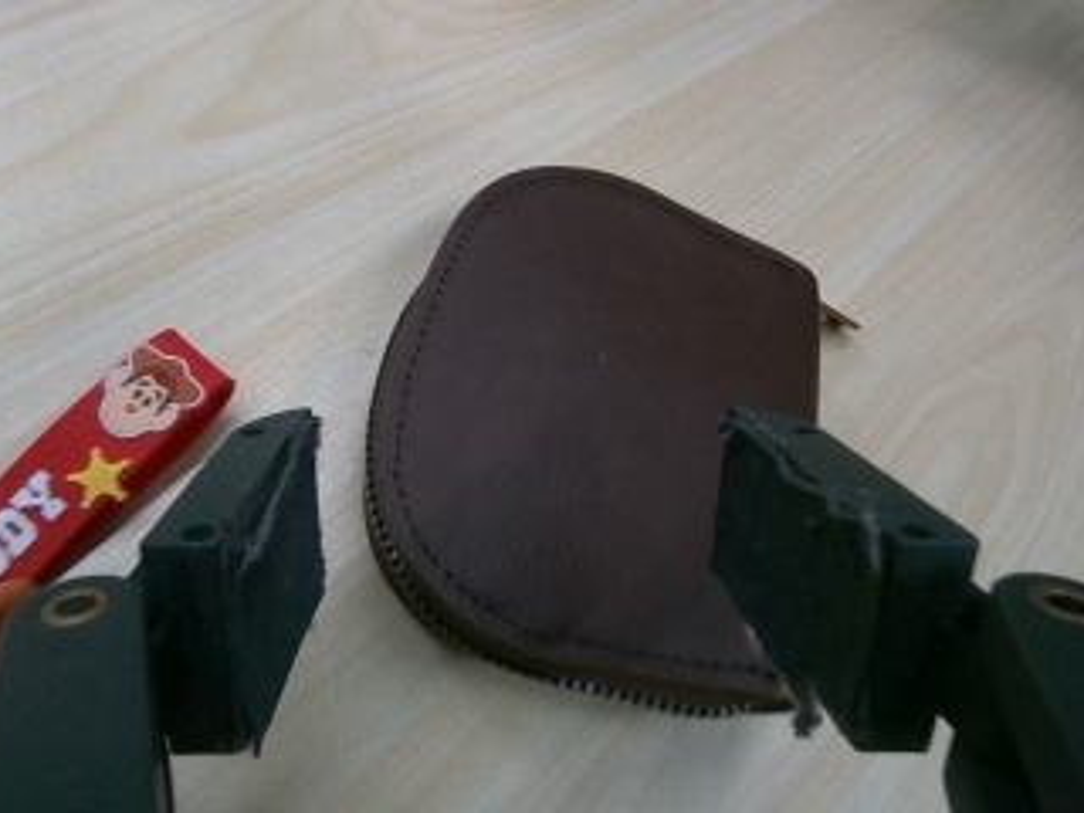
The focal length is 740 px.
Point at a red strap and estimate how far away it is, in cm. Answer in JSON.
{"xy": [113, 442], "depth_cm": 12.7}
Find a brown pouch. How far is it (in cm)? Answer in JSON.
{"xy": [608, 320], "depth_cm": 14.5}
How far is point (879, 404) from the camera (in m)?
0.188
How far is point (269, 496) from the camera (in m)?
0.082
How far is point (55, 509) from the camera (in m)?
0.123
